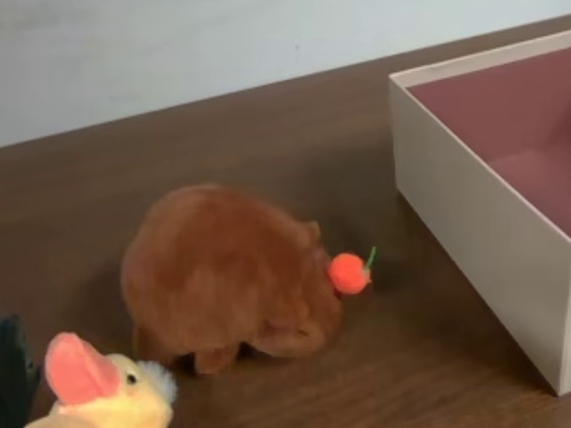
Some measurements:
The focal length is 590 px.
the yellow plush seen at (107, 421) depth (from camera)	24.0 cm.
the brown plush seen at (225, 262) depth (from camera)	28.3 cm.
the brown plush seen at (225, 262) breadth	10.5 cm.
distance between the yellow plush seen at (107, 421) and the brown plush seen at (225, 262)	8.3 cm.
